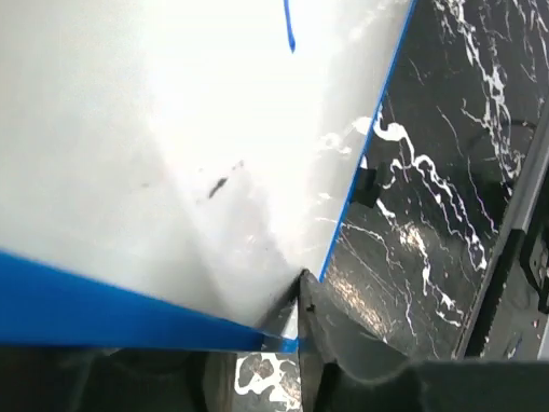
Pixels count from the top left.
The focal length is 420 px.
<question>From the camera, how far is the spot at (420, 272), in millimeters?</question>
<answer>Somewhere near 297 millimeters.</answer>
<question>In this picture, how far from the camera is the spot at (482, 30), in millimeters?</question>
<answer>Depth: 360 millimeters.</answer>
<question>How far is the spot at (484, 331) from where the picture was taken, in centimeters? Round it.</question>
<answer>Estimated at 36 centimeters.</answer>
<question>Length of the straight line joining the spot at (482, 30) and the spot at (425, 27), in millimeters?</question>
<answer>93 millimeters or so.</answer>
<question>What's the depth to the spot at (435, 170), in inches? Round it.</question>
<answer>Roughly 12 inches from the viewpoint.</answer>
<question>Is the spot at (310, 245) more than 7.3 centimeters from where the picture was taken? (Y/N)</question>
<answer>Y.</answer>
